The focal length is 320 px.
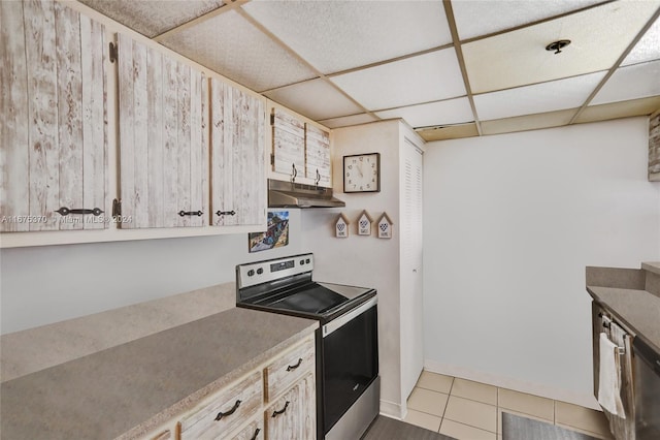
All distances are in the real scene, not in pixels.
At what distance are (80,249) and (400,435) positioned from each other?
7.73ft

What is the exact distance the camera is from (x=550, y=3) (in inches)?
45.9

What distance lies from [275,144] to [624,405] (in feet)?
8.09

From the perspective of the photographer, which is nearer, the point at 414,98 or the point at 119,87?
the point at 119,87

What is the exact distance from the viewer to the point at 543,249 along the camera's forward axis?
283cm

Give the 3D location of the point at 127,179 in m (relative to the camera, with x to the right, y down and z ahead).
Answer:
(-0.77, -0.15, 1.21)

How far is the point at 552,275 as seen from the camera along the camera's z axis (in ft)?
9.21

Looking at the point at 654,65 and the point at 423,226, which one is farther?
the point at 423,226

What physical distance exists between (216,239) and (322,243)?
3.61 feet

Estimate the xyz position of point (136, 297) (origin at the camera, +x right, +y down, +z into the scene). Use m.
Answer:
(-0.93, 0.38, 1.54)

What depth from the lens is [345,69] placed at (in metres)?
1.71

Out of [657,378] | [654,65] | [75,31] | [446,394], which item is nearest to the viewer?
[75,31]

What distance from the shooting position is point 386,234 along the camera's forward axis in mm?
2584

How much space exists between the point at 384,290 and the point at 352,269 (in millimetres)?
326

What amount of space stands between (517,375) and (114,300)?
3.27 meters

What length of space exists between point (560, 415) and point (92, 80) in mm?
3673

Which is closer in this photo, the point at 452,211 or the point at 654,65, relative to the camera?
the point at 654,65

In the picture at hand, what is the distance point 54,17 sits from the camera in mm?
1003

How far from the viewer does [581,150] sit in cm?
270

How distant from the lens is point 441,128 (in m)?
2.80

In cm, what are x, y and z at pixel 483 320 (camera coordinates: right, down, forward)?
(148, 97, 307)

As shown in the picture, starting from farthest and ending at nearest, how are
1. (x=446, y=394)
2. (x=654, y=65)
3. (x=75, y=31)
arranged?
1. (x=446, y=394)
2. (x=654, y=65)
3. (x=75, y=31)

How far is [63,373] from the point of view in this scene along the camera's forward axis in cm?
118
